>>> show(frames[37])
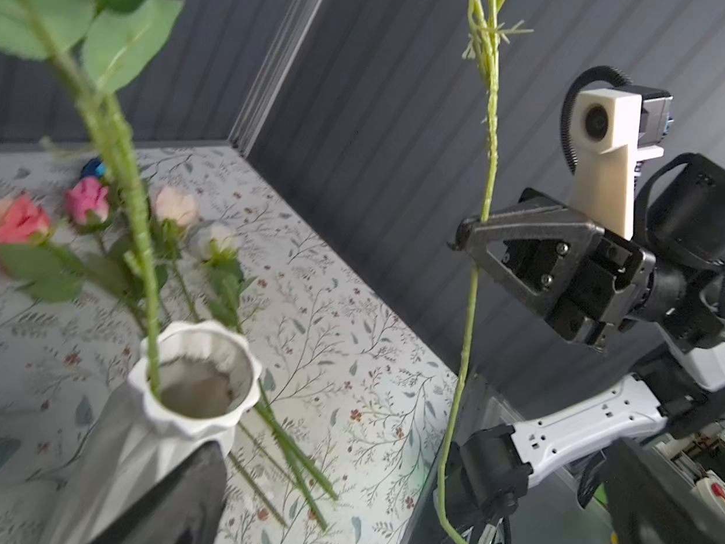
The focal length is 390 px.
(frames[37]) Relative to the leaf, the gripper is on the right.
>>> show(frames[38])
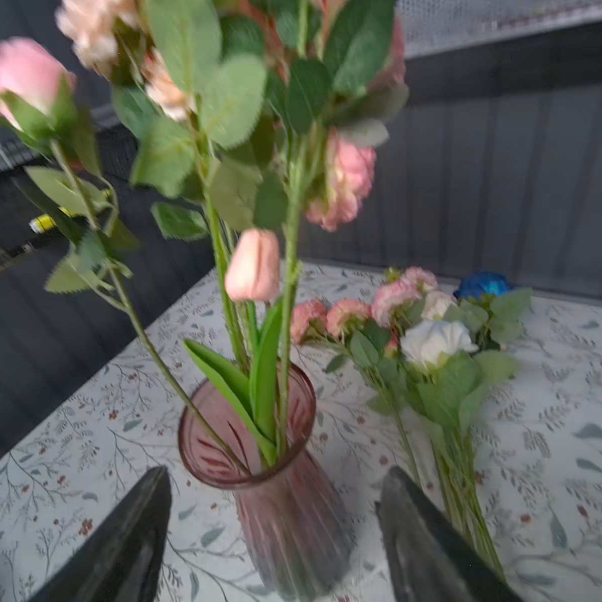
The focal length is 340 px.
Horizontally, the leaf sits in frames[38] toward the left.
